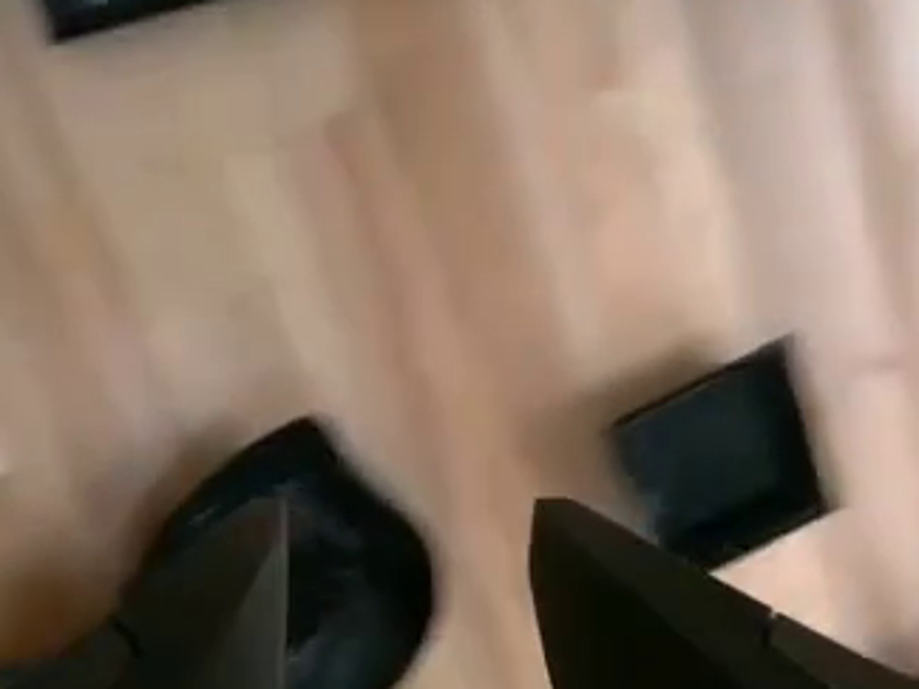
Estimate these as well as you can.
the square black plate at (710, 449) width estimate ... 5.3 cm.
